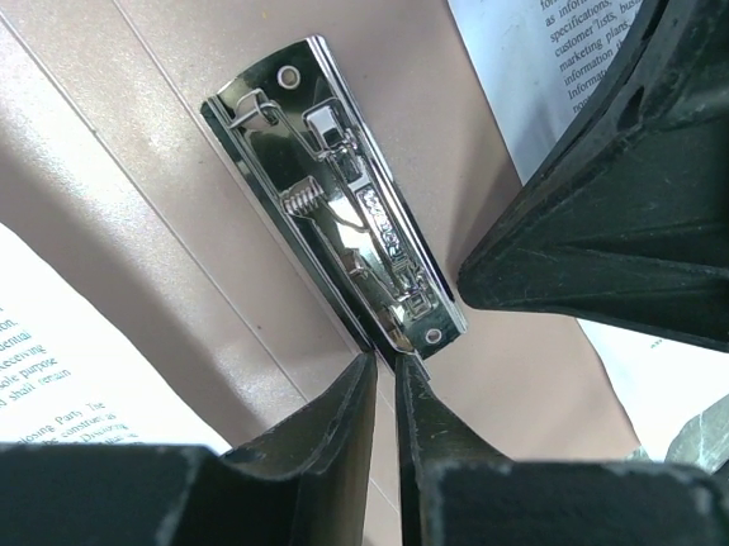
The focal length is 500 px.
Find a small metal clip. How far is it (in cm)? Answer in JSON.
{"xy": [285, 119], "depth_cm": 12.4}
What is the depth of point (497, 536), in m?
0.030
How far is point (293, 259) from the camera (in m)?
0.139
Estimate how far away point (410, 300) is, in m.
0.154
